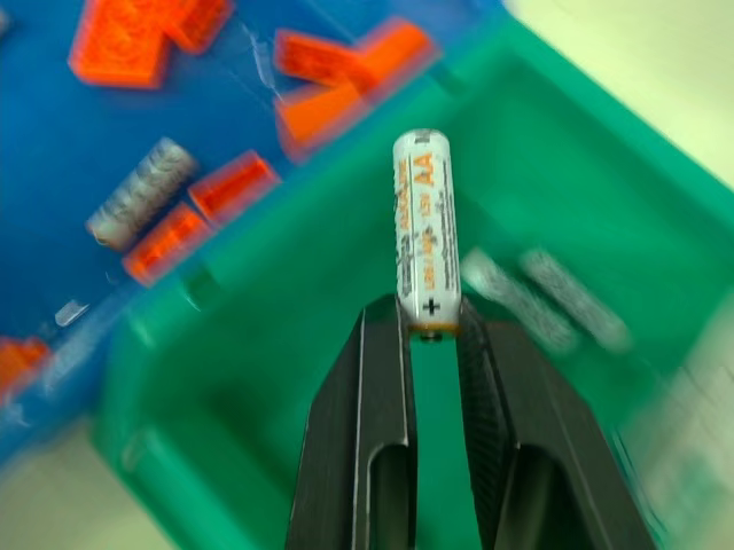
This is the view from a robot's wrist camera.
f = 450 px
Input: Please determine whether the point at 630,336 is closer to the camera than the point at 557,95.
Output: no
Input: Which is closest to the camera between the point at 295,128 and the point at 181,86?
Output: the point at 295,128
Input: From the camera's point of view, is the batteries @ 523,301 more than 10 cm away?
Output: yes
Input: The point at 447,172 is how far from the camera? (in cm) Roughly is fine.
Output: about 11 cm
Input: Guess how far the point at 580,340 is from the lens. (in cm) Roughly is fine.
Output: about 16 cm
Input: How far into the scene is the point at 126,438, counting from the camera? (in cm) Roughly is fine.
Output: about 12 cm
